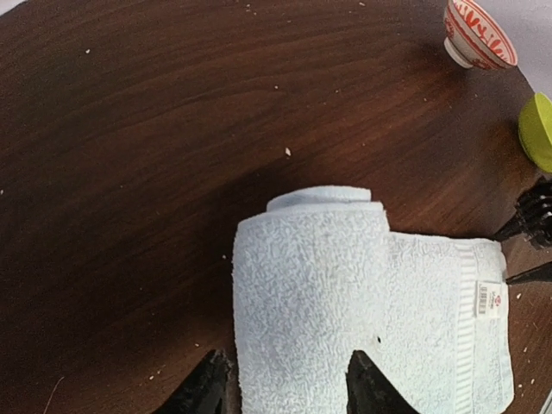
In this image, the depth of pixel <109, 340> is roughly 13.2 cm.
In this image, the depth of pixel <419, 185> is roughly 21.3 cm.
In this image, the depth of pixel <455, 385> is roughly 16.6 cm.
